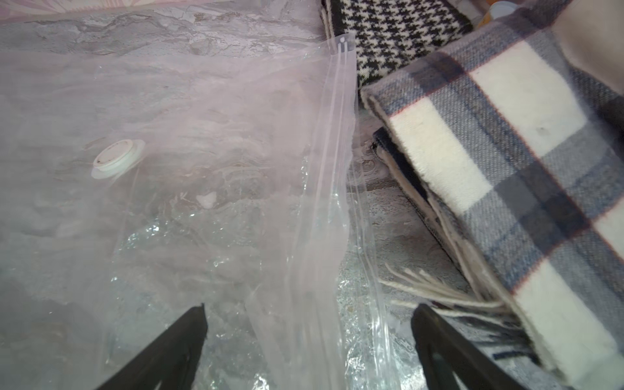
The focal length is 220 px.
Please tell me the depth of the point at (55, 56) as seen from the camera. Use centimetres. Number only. 28.4
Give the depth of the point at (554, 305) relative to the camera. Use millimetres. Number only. 145
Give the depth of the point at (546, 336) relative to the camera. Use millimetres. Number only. 141
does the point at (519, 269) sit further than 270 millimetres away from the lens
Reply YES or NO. NO
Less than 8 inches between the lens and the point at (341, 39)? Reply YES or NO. NO
